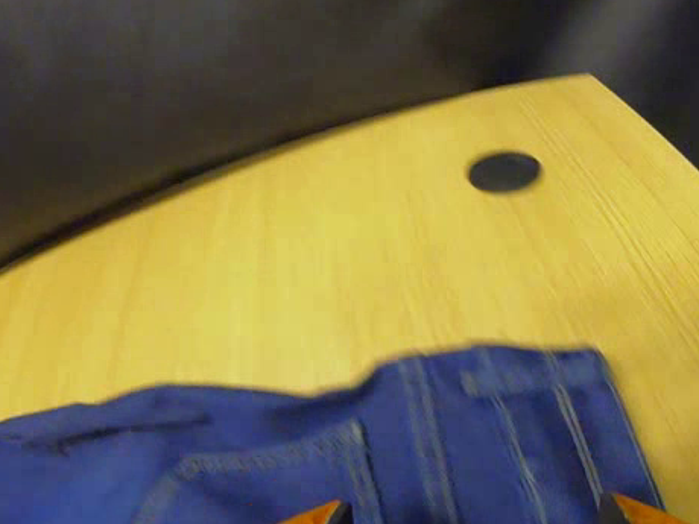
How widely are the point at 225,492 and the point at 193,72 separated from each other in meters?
0.335

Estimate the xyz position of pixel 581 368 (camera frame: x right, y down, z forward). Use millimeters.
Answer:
(105, 55, 200)

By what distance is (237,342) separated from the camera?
291 millimetres

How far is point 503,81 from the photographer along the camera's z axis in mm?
428

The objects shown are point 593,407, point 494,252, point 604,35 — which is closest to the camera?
point 593,407

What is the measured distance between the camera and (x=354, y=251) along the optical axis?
318mm

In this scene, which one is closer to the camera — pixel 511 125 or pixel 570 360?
pixel 570 360

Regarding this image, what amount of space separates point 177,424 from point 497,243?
0.725ft

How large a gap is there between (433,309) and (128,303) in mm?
240

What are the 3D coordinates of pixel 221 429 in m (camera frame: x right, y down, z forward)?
(-0.070, 0.093, 0.232)

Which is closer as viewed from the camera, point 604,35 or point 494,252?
point 494,252

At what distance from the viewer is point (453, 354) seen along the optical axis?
217 mm

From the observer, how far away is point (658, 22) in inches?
14.97

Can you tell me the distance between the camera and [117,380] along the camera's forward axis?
0.300 m

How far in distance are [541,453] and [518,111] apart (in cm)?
33.3

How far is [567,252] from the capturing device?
267 millimetres

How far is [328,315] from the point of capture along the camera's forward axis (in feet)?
0.934

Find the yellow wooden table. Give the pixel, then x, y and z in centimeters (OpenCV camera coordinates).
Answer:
[350, 239], at (0.0, -1.7, 32.8)
